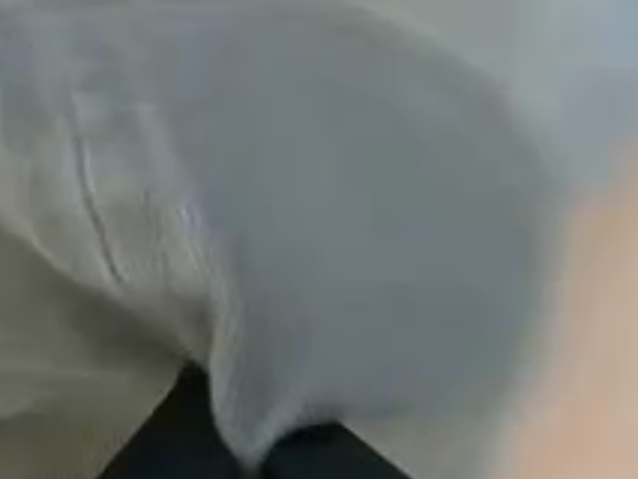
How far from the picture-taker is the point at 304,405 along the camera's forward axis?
0.096 metres

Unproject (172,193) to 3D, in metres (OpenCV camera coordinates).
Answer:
(-0.017, -0.005, 0.107)

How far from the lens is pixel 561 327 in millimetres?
271

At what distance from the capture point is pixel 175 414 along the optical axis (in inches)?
3.61

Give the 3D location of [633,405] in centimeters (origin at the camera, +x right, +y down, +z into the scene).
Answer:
(8.0, 4.4, 27.3)

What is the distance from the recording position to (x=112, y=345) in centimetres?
11.8

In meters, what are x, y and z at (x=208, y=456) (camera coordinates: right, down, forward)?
(-0.010, 0.019, 0.083)

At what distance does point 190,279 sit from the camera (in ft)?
0.344

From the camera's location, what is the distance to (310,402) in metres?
0.098

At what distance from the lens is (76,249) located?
11.0 cm

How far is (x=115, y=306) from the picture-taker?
0.375ft

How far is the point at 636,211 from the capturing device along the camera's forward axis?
267mm

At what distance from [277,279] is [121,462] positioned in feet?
0.105
